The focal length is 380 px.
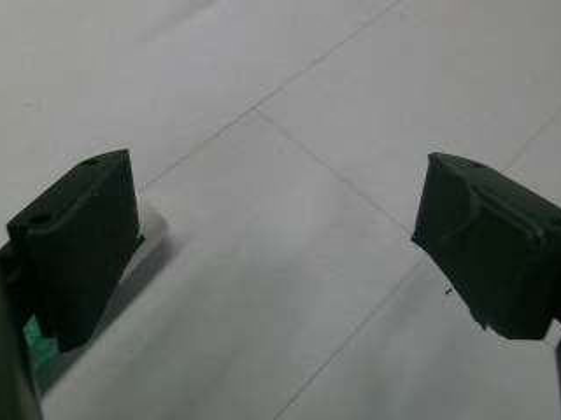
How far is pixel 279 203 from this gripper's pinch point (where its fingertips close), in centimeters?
3.9

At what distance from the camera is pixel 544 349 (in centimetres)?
12.5

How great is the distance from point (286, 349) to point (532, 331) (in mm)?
68

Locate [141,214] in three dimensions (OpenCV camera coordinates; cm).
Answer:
(-4.5, 0.1, 12.0)

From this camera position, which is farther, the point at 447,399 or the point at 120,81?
the point at 120,81

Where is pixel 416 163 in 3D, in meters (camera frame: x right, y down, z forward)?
(0.053, -0.018, 0.153)

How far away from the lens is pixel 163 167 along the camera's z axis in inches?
6.05

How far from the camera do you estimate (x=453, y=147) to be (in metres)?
0.16

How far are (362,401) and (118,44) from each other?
191 millimetres

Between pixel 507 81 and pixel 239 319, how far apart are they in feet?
0.50

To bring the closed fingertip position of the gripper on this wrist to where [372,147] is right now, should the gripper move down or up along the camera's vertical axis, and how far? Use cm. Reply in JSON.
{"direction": "up", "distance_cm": 2.1}

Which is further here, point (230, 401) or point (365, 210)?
point (365, 210)

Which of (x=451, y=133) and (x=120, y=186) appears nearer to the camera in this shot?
(x=120, y=186)

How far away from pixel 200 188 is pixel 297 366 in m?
0.07

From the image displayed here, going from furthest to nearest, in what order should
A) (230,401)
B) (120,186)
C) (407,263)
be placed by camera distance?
(407,263)
(230,401)
(120,186)

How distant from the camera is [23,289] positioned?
68 mm

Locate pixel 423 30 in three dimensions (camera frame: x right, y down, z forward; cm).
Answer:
(6.8, -8.7, 18.8)

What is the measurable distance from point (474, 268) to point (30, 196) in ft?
0.51

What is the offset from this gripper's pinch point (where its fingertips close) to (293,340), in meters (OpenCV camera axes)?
(0.007, 0.047, 0.016)

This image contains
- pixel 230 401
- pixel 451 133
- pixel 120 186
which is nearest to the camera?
pixel 120 186

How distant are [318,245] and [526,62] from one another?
0.13 meters

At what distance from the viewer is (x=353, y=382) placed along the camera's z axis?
119 millimetres

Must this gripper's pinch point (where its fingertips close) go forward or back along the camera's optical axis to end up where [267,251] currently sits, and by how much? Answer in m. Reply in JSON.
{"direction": "forward", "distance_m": 0.030}

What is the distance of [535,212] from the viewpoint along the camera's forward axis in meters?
0.07

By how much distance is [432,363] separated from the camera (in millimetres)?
122

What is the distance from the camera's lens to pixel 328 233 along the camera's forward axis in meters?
0.14

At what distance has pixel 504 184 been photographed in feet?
0.28
